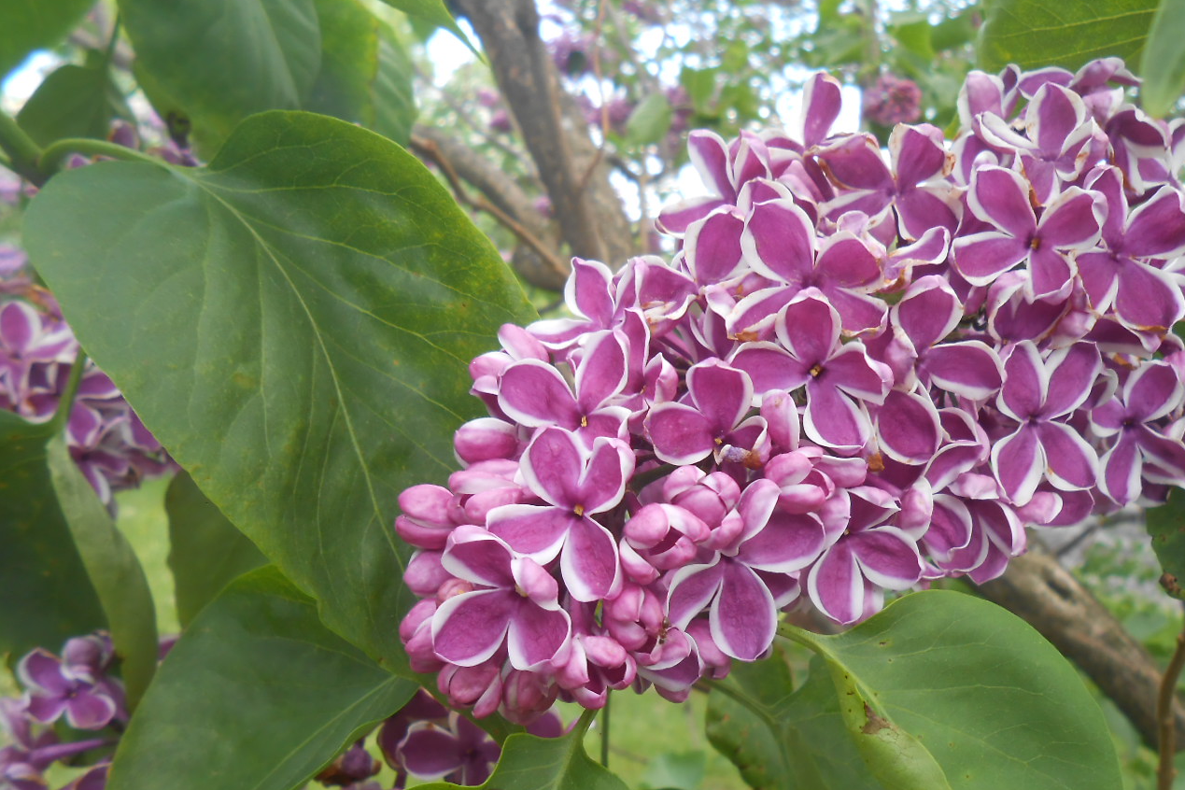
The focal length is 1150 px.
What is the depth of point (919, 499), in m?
0.144
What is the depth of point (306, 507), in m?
0.149
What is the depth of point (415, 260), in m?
0.161
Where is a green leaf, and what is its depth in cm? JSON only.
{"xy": [289, 337], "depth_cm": 15.8}
